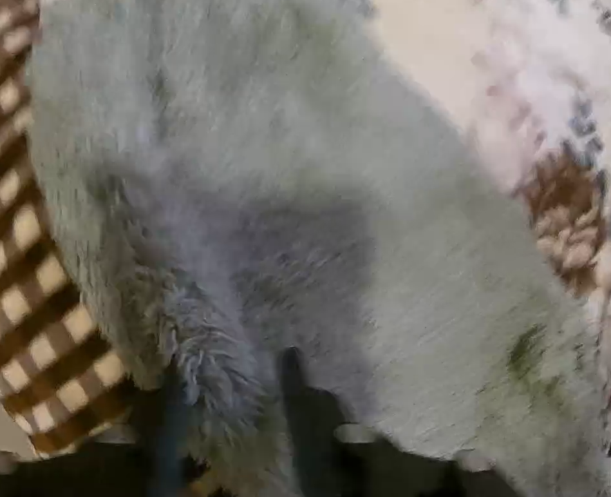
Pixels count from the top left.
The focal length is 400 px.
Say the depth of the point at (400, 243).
21.5 centimetres
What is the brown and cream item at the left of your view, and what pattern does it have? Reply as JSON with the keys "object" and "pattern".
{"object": "fabric", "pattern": "checked"}
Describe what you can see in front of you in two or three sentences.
A fluffy grey-green item fills most of the view, with a shadow falling across its middle. Brown and cream checked fabric shows on the left, and pale material with a brown and blue floral pattern shows on the right. Blurry dark parts, probably my gripper, are at the bottom edge.
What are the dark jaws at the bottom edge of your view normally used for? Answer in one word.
Gripping
